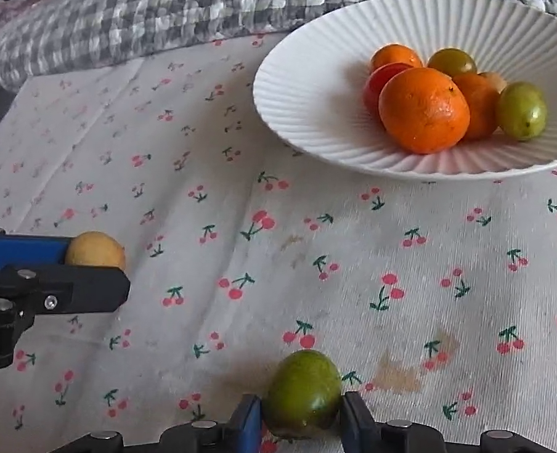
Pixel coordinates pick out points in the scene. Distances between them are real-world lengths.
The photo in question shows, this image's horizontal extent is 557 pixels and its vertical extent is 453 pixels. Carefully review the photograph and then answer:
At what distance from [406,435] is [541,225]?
0.15 m

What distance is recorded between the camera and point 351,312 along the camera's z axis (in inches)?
7.52

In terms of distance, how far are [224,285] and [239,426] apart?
12.1 centimetres

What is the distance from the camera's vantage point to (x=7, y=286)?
12.4cm

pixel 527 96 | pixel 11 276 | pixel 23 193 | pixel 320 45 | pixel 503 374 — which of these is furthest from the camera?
pixel 23 193

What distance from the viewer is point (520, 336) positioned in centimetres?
15.9

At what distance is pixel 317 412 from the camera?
125 millimetres

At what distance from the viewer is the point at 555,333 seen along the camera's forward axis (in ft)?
0.51

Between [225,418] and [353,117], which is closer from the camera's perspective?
[225,418]

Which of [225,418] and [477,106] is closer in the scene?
[225,418]

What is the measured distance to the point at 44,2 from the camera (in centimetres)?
75.1

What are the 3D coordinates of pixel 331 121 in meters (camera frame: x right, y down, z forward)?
(0.029, -0.059, 0.249)

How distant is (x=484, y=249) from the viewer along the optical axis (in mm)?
193

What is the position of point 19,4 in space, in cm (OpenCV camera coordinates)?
(-58.3, -52.3, 83.6)

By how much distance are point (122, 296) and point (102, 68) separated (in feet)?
1.25

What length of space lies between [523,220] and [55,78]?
503mm

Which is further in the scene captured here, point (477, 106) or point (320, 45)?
point (320, 45)

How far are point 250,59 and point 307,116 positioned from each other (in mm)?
149

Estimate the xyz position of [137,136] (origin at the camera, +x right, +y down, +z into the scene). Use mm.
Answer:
(-108, -71, 338)

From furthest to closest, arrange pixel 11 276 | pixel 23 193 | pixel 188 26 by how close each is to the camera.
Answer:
pixel 188 26 → pixel 23 193 → pixel 11 276

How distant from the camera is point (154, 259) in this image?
241mm

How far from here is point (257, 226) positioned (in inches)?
9.32

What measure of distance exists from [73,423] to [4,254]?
0.08 m
